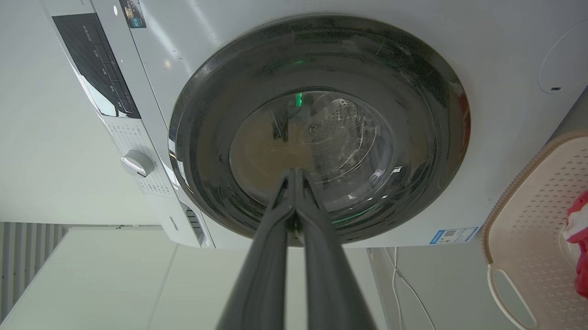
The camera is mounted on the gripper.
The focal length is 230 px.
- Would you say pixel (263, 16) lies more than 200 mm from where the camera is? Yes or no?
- yes
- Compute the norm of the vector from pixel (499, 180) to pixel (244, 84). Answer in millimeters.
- 567 mm
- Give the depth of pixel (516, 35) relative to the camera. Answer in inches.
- 12.1 in
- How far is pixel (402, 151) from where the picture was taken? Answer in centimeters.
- 40.0 cm
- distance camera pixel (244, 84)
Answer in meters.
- 0.301 m
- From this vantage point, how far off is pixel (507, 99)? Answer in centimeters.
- 36.8 cm
